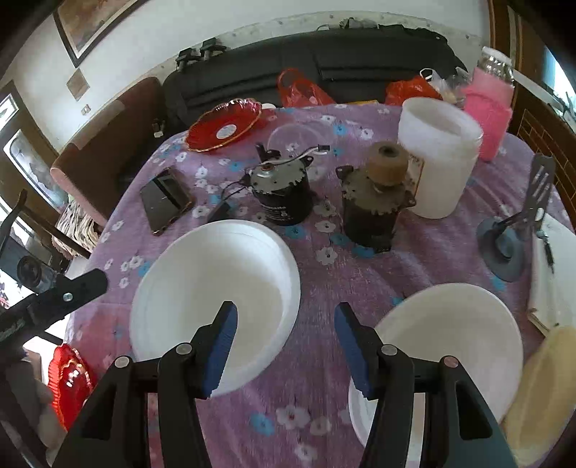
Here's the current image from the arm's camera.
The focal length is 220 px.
distance from camera to the red plate at (225, 126) (metres) = 0.398
viewer distance to the black sofa at (313, 68) (metres) = 0.847
distance camera to the white bowl at (215, 288) (metres) = 0.212
the white tub at (439, 158) range from camera (metres) = 0.140
distance from camera to the black phone at (165, 202) (metres) = 0.318
